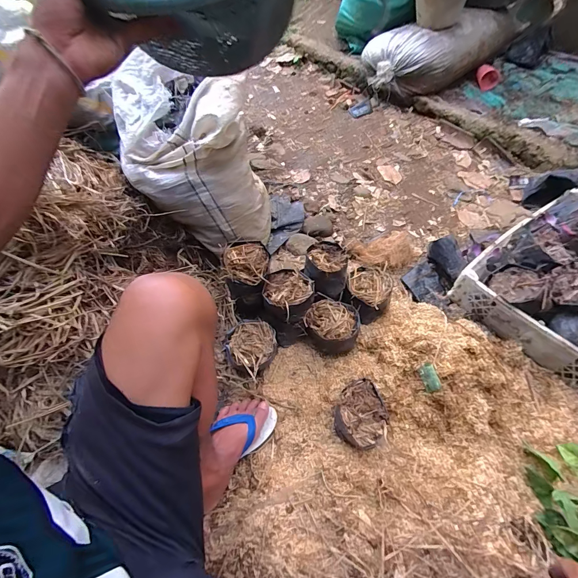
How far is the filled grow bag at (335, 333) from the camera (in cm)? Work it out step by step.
Edges: (328, 298), (328, 355)
Physical size ≈ 13.7 cm
Size in pixels = 355 − 298 = 57 px
Focal length ≈ 320 px
Depth = focal length × physical size ÷ size in pixels = 320 × 13.7 ÷ 57 = 76.9 cm
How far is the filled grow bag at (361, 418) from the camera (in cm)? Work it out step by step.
Edges: (362, 378), (361, 450)
Physical size ≈ 15.1 cm
Size in pixels = √((362 − 361)² + (450 − 378)²) = 72 px
Depth = focal length × physical size ÷ size in pixels = 320 × 15.1 ÷ 72 = 67.1 cm
